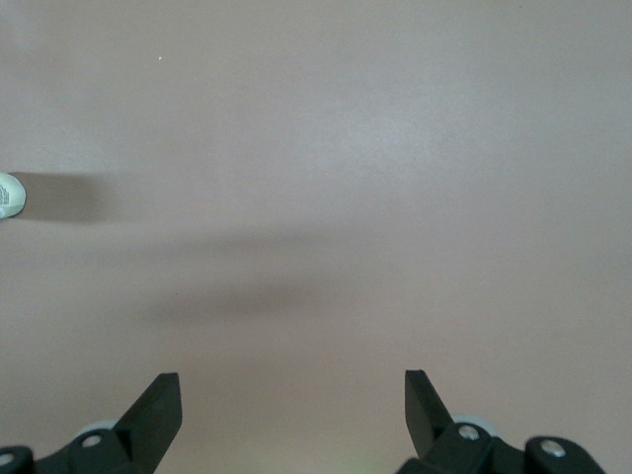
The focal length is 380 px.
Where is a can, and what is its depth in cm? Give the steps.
Location: (9, 196)
Edges: (13, 176), (13, 216)
Apparent size = 216 - 176 = 40 px
Real size ≈ 6.4 cm
Distance from the camera = focal length · real size / apparent size = 380 · 6.4 / 40 = 60.8 cm
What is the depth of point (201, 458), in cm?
68.2
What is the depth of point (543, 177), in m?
0.60
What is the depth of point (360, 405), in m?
0.66
